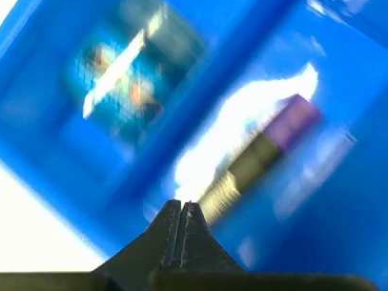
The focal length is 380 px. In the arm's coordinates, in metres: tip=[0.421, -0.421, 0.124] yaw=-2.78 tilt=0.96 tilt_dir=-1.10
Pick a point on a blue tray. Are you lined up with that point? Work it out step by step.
Blue tray: at (4, 99)
Spot straight below the gripper: (209, 203)
Offset right in the image ~ -0.107 m
Offset up in the image ~ 0.057 m
Image right, in the arm's axes = (cos(yaw), sin(yaw)) = (cos(-2.78), sin(-2.78)) = (-0.935, -0.354)
Image up, in the arm's axes = (-sin(yaw), cos(yaw)) = (0.354, -0.935)
Move = offset right * image right + offset up * image up = -0.107 * (-0.935, -0.354) + 0.057 * (0.354, -0.935) = (0.120, -0.015) m
Goal = tip + move = (0.421, -0.421) + (0.120, -0.015) = (0.541, -0.436) m
Length of the move = sqrt(0.120**2 + (-0.015)**2) = 0.121 m
Lined up (within 0.02 m)? 0.121 >= 0.02, so no
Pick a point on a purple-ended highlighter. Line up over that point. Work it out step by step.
Purple-ended highlighter: at (266, 150)
Spot straight below the gripper: (209, 203)
Offset right in the image ~ 0.035 m
Offset up in the image ~ 0.032 m
Image right, in the arm's axes = (cos(yaw), sin(yaw)) = (cos(-2.78), sin(-2.78)) = (-0.935, -0.354)
Image up, in the arm's axes = (-sin(yaw), cos(yaw)) = (0.354, -0.935)
Move = offset right * image right + offset up * image up = 0.035 * (-0.935, -0.354) + 0.032 * (0.354, -0.935) = (-0.021, -0.042) m
Goal = tip + move = (0.421, -0.421) + (-0.021, -0.042) = (0.400, -0.463) m
Length of the move = sqrt((-0.021)**2 + (-0.042)**2) = 0.047 m
Lined up before moving (within 0.02 m)? 0.047 >= 0.02, so no
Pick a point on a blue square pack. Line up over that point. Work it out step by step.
Blue square pack: at (131, 64)
Spot straight below the gripper: (209, 203)
Offset right in the image ~ -0.032 m
Offset up in the image ~ 0.071 m
Image right, in the arm's axes = (cos(yaw), sin(yaw)) = (cos(-2.78), sin(-2.78)) = (-0.935, -0.354)
Image up, in the arm's axes = (-sin(yaw), cos(yaw)) = (0.354, -0.935)
Move = offset right * image right + offset up * image up = -0.032 * (-0.935, -0.354) + 0.071 * (0.354, -0.935) = (0.055, -0.055) m
Goal = tip + move = (0.421, -0.421) + (0.055, -0.055) = (0.476, -0.476) m
Length of the move = sqrt(0.055**2 + (-0.055)**2) = 0.078 m
Lined up before moving (within 0.02 m)? 0.078 >= 0.02, so no
